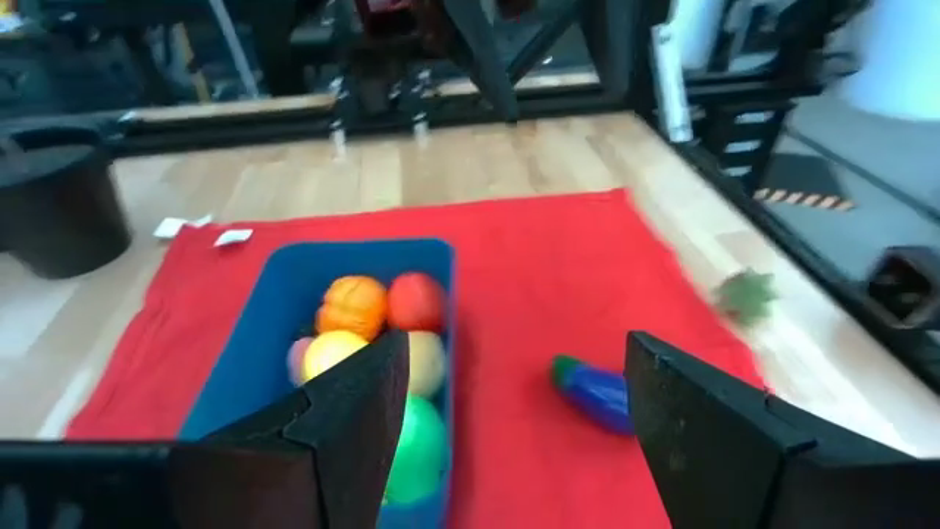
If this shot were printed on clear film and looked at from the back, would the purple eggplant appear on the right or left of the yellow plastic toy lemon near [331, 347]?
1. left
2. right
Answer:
1
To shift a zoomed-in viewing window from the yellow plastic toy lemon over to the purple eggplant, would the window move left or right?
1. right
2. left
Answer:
1
